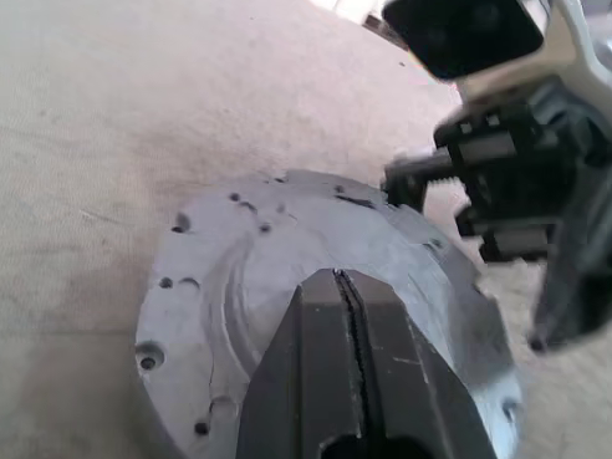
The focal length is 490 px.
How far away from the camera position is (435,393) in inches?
2.40

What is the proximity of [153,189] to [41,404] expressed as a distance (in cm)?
8.0

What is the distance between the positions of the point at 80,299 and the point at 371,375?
78 mm

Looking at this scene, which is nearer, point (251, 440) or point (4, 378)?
point (251, 440)

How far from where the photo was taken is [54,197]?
0.132 m

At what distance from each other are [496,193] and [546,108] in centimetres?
3.1

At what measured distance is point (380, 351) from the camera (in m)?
0.067

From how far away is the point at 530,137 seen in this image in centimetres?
14.9

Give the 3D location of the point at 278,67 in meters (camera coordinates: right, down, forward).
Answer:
(-0.016, -0.094, 0.286)

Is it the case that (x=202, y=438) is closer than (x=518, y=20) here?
Yes

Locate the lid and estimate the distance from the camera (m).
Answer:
(253,269), 0.111 m

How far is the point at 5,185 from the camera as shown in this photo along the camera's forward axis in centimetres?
12.7

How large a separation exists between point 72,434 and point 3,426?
12mm

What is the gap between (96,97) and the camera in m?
0.181

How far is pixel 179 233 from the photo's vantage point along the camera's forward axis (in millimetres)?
115

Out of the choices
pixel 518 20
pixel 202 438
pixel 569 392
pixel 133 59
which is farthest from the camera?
pixel 133 59

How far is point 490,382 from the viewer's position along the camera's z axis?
0.113 m

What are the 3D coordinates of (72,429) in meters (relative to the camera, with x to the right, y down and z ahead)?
(-0.044, 0.038, 0.089)
